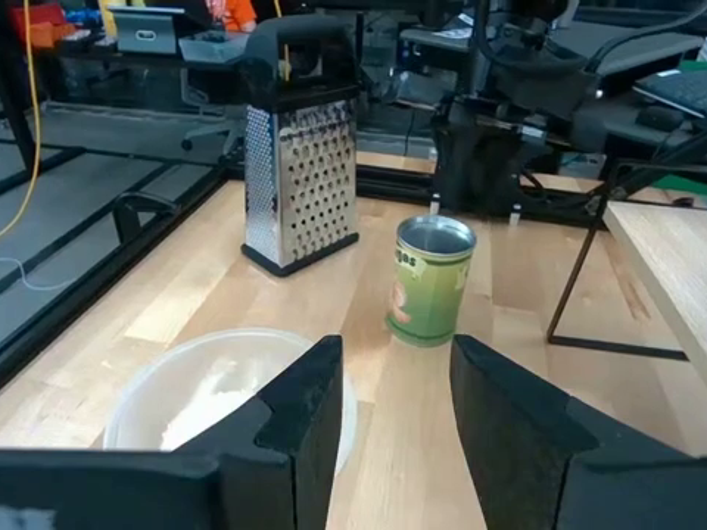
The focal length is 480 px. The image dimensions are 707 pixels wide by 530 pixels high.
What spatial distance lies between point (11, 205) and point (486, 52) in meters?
2.763

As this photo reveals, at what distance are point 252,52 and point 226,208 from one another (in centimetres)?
25.5

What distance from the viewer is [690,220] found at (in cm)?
35.0

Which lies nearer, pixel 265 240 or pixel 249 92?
pixel 249 92

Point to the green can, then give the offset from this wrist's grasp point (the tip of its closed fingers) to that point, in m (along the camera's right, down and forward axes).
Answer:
[433, 280], offset (0.057, -0.007, 0.284)

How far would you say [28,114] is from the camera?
300.5 centimetres

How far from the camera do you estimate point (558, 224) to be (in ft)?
2.100

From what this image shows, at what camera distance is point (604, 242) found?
607mm

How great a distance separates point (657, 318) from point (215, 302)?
447mm

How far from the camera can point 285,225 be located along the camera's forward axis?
0.491 m

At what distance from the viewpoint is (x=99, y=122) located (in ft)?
11.290

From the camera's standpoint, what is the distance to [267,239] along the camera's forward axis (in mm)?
510

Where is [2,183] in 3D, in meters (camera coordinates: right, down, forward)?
(-1.919, -0.446, 2.571)

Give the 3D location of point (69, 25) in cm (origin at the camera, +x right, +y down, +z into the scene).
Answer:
(-120.3, -101.5, 200.6)

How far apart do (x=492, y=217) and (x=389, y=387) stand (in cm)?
34.6

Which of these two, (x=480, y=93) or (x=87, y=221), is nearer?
(x=480, y=93)

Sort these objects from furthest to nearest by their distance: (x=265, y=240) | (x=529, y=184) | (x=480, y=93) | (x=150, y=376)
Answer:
(x=529, y=184), (x=265, y=240), (x=480, y=93), (x=150, y=376)

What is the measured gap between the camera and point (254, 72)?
434 mm
